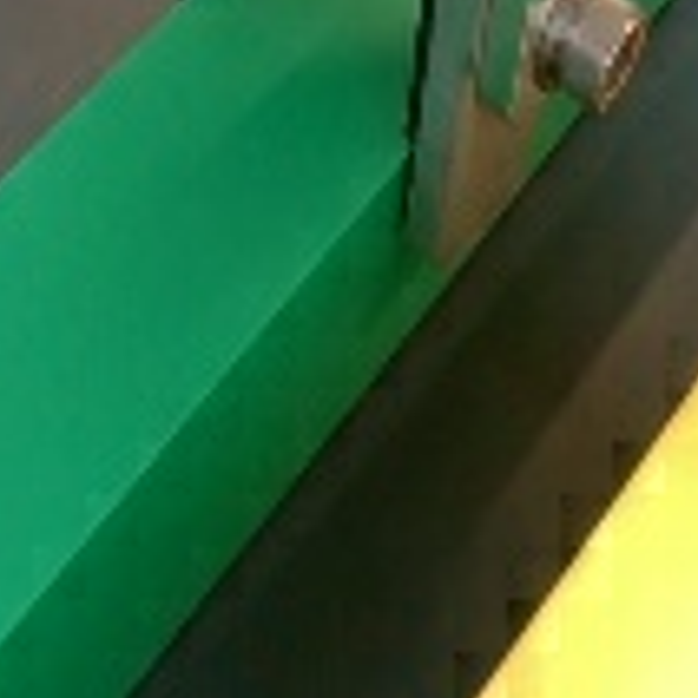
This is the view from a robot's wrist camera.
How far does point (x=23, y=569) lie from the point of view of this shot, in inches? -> 4.2 in
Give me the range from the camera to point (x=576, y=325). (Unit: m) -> 0.167 m
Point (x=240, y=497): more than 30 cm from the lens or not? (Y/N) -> N
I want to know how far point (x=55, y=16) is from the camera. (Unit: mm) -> 193 mm
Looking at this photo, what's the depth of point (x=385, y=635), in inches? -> 5.8 in
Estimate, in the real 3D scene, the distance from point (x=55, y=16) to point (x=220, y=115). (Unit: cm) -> 7.9 cm
